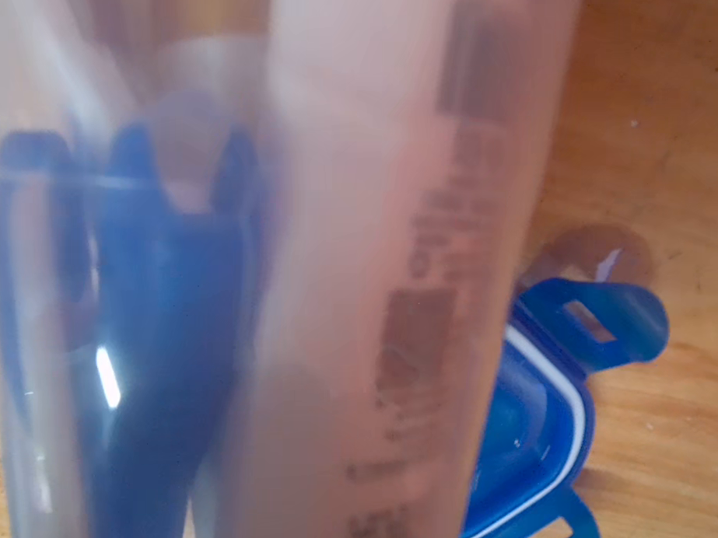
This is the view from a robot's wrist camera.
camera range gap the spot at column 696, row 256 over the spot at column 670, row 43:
0.02 meters
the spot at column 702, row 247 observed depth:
0.16 meters
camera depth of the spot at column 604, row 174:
0.15 meters
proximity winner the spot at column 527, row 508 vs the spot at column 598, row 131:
The spot at column 598, row 131
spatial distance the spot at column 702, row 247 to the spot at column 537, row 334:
0.05 meters
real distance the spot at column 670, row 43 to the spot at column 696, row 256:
0.05 meters
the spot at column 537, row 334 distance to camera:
0.15 meters
